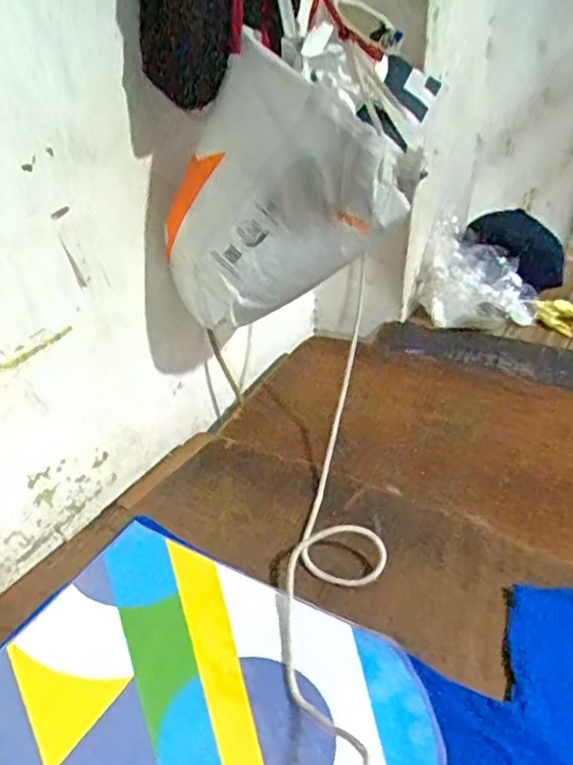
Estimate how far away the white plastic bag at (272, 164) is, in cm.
74.3
